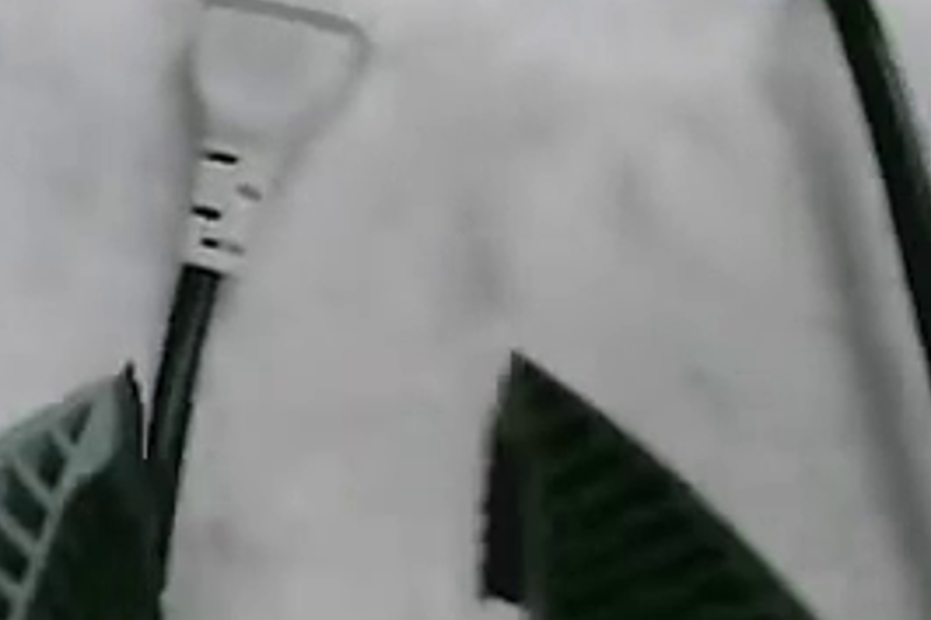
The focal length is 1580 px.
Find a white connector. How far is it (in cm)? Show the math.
Position in the image: (281, 50)
Endpoints: (193, 87), (347, 93)
Span in the image = sqrt((347 - 193)^2 + (93 - 87)^2) = 154 px
True span: about 1.9 cm
Distance from the camera = focal length * true span / span in the image = 1580 * 1.9 / 154 = 19.5 cm
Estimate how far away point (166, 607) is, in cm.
18.8
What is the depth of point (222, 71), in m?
0.200
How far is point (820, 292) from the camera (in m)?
0.181
